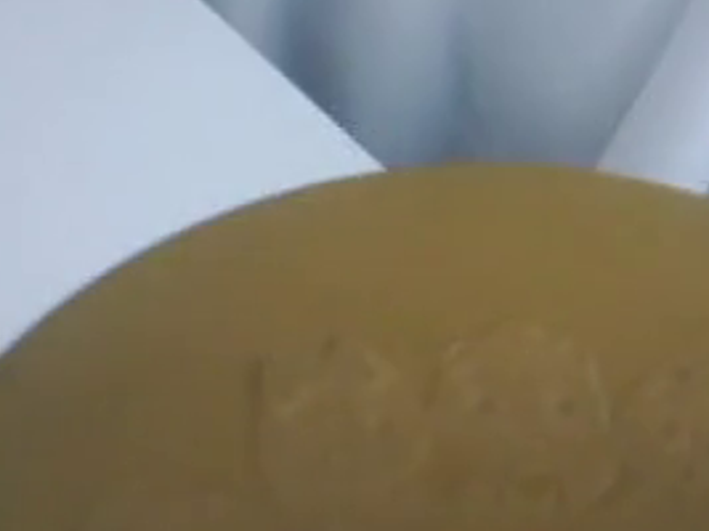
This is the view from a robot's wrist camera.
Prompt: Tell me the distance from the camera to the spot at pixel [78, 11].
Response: 842 mm

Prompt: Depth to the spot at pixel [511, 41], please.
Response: 772 mm

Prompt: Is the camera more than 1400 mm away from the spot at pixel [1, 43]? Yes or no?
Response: no

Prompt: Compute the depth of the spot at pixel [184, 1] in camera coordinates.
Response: 872 mm

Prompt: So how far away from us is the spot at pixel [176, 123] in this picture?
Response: 790 mm

